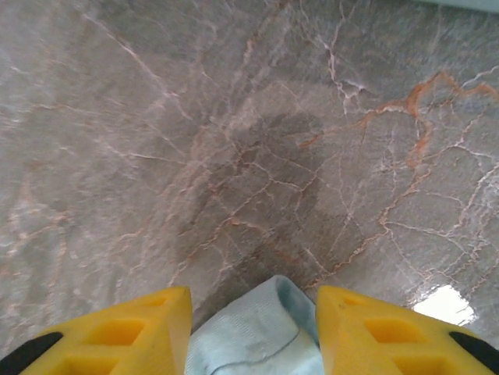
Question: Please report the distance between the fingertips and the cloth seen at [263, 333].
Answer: 0.015 m

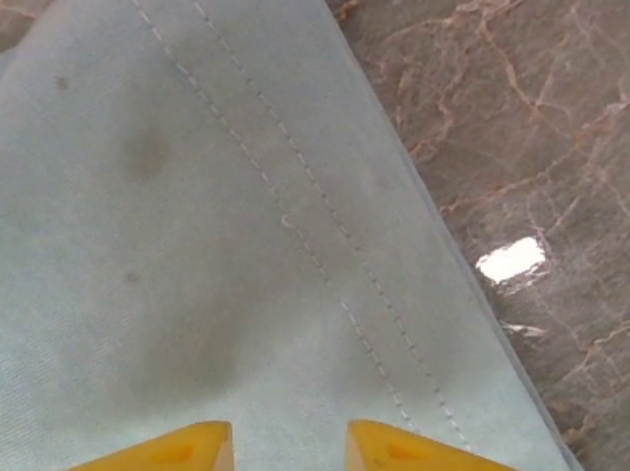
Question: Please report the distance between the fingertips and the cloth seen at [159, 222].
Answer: 0.042 m

